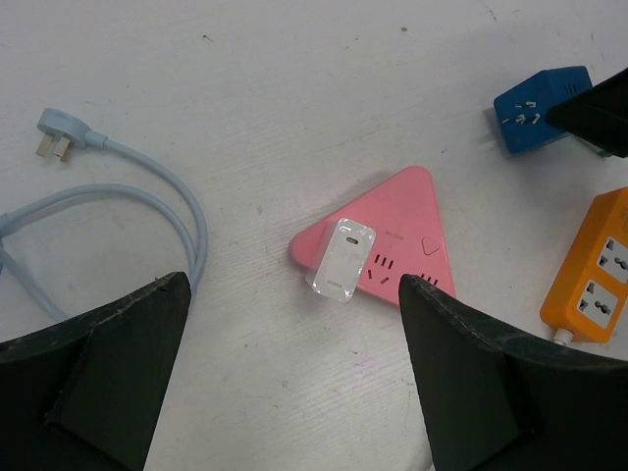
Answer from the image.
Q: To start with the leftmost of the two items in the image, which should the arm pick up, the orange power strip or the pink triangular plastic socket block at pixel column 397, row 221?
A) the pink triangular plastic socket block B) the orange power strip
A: A) the pink triangular plastic socket block
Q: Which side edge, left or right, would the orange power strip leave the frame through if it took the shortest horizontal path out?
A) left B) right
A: B) right
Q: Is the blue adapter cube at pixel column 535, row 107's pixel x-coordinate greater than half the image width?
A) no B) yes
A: B) yes
